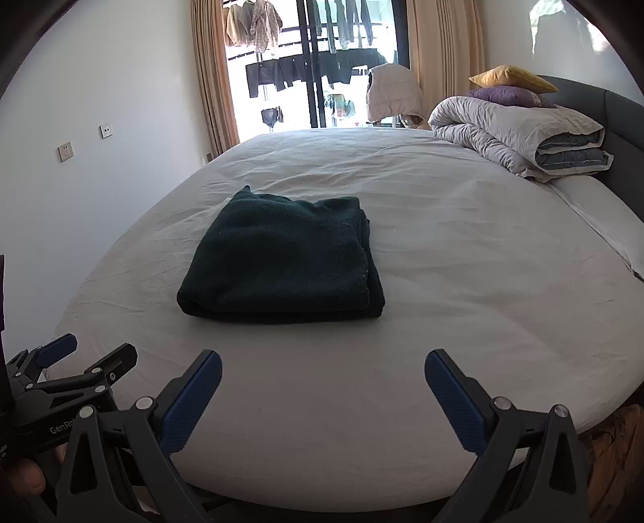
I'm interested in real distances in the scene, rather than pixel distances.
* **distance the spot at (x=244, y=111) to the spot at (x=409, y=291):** 308.2 centimetres
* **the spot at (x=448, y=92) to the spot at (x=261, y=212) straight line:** 220.1 centimetres
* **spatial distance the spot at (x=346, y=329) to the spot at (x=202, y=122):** 205.7 centimetres
